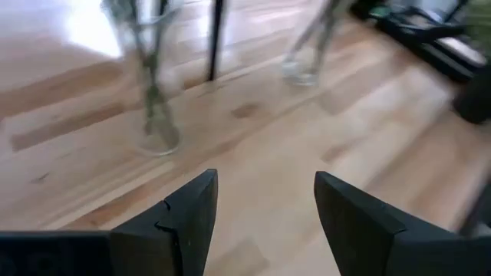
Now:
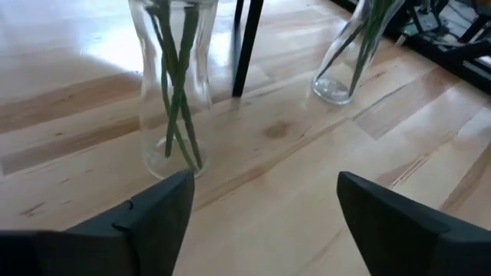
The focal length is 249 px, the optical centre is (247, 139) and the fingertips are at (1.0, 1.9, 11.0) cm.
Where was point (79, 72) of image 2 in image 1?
[67, 60]
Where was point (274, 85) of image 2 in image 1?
[247, 69]
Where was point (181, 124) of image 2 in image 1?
[158, 108]
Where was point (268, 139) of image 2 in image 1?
[237, 119]
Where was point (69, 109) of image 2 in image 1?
[63, 94]
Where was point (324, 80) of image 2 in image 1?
[292, 64]
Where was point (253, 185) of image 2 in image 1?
[221, 157]
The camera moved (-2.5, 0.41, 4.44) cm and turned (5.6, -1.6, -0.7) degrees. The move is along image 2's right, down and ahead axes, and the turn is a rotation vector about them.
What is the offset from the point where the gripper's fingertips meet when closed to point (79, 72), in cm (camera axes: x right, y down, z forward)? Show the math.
Match in image 1: (67, 60)
Lens distortion: small
Without the rotation = (67, 60) rotated by (-5.6, 1.6, 0.7) degrees = (83, 85)
Parallax in y = 85 - 72 = 13 px
Pixels from centre = 85 - 139 = -54 px
Depth = (focal length * move down - pixels from centre * move ahead) / parallax = (249 * 0.41 - (-54) * 4.44) / 13 = (102.09 - (-239.76)) / 13 = 341.85 / 13 = 26.3 cm
Right of the camera: about -17.9 cm
Down from the camera: about -7.2 cm
Offset = (right, down, depth) - fingertips = (-17.9, -7.2, 26.3) - (1.0, 1.9, 11.0) = (-18.9, -9.1, 15.3) cm
Between the fingers? no
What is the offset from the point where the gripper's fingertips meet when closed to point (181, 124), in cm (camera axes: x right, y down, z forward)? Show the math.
Match in image 1: (158, 108)
Lens distortion: small
Without the rotation = (158, 108) rotated by (-5.6, 1.6, 0.7) degrees = (167, 132)
Parallax in x = 167 - 181 = -14 px
Pixels from centre = 167 - 247 = -80 px
Depth = (focal length * move right - pixels from centre * move ahead) / parallax = (249 * (-2.5) - (-80) * 4.44) / (-14) = (-622.5 - (-355.2)) / (-14) = -267.3 / (-14) = 19.1 cm
Right of the camera = (x - centre x) * depth / focal length = (181 - 247) * 19.1 / 249 = -5.1 cm
Down from the camera = (y - centre y) * depth / focal length = (124 - 139) * 19.1 / 249 = -1.2 cm
Offset = (right, down, depth) - fingertips = (-5.1, -1.2, 19.1) - (1.0, 1.9, 11.0) = (-6.1, -3.1, 8.1) cm
Between the fingers? no
